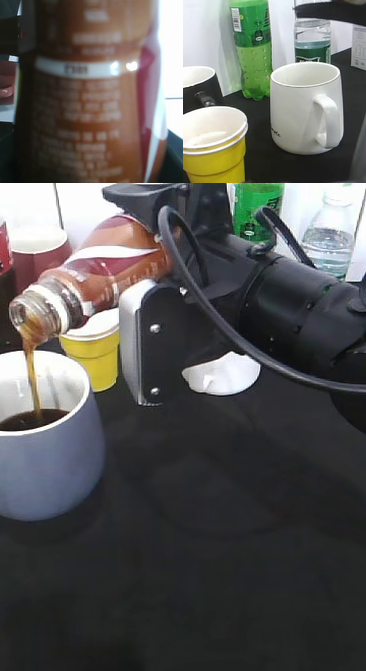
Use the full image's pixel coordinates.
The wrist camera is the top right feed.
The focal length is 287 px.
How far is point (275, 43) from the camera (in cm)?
56.1
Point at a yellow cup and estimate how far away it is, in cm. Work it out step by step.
Pixel: (209, 159)
Opposite edges: (185, 172), (245, 140)
Size in the image = √((245 - 185)² + (172 - 140)²) = 68 px
Real size ≈ 5.8 cm
Distance = focal length · real size / size in the image = 287 · 5.8 / 68 = 24.5 cm
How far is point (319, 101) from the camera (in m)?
0.296
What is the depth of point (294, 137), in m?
0.327
